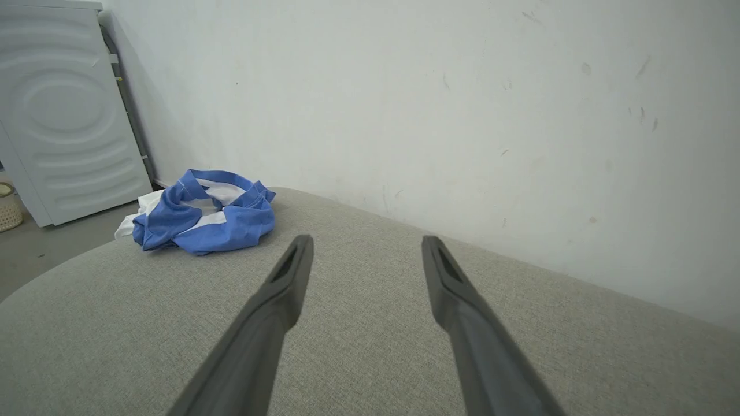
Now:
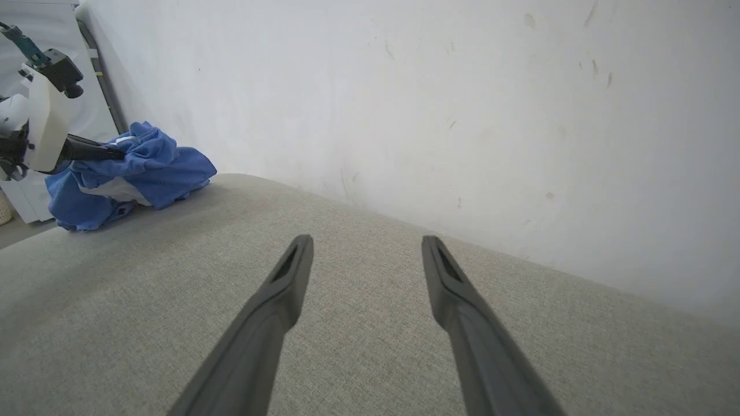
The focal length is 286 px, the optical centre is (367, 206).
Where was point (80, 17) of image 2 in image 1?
[102, 21]
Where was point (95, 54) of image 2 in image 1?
[115, 59]
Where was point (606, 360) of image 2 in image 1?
[669, 363]
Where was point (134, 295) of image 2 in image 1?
[240, 308]
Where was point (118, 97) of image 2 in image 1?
[136, 103]
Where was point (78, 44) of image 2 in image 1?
[99, 50]
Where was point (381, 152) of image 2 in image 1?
[427, 172]
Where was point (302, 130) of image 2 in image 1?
[344, 148]
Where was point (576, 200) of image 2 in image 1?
[617, 225]
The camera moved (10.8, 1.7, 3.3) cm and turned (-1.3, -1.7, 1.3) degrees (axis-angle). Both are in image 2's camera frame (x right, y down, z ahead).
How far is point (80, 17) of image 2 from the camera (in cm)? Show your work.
In image 1: (102, 21)
Lens distortion: too large to triangulate
Estimated depth ≈ 110.8 cm
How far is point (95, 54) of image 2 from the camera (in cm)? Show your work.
In image 1: (115, 59)
Lens distortion: too large to triangulate
Estimated depth ≈ 118.0 cm
